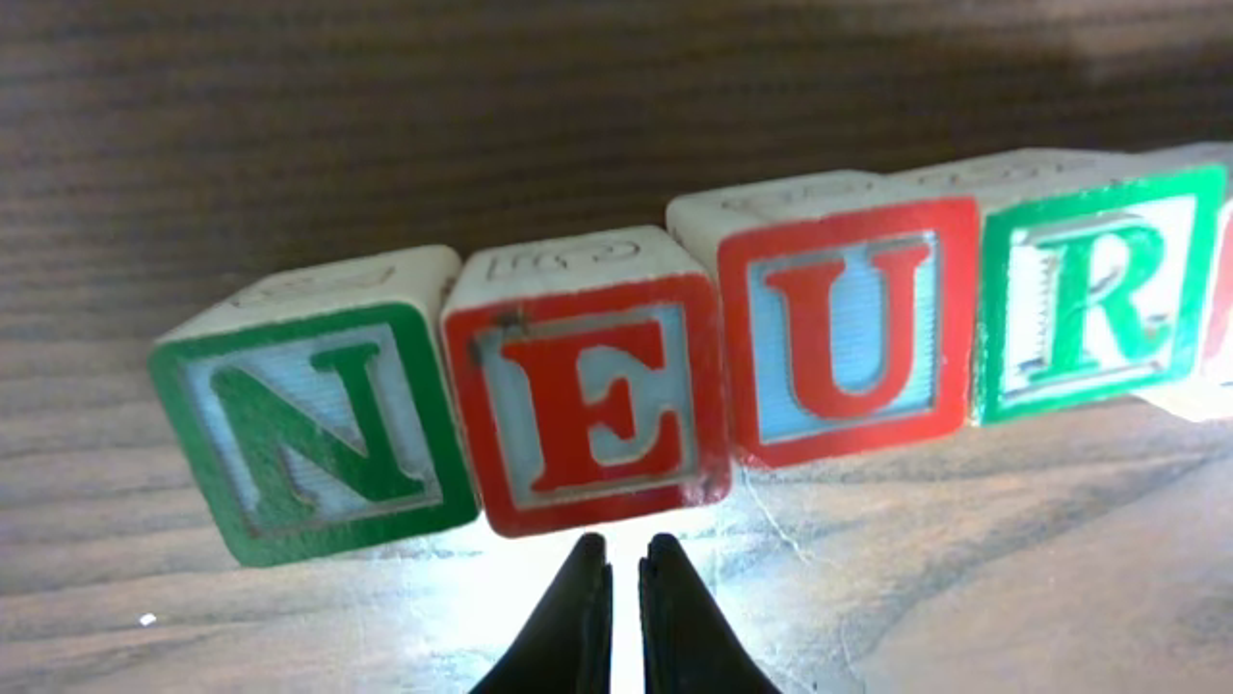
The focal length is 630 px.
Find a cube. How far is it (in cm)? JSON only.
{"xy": [297, 374], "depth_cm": 6.5}
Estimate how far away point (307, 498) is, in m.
0.070
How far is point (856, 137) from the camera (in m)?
0.094
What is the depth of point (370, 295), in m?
0.067
